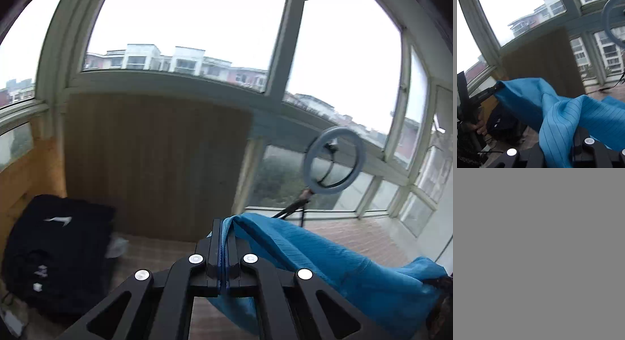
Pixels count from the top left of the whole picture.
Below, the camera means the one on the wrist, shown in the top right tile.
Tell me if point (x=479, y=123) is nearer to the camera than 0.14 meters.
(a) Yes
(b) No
(b) No
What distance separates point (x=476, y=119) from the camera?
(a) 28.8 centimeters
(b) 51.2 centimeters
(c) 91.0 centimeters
(a) 28.8 centimeters
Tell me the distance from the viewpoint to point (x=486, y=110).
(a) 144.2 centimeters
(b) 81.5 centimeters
(b) 81.5 centimeters
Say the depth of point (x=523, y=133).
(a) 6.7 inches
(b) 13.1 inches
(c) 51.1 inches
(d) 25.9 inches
(d) 25.9 inches
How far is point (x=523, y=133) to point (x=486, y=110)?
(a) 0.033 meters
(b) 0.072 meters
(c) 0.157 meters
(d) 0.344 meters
(d) 0.344 meters
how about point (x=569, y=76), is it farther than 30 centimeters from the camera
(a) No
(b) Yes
(b) Yes
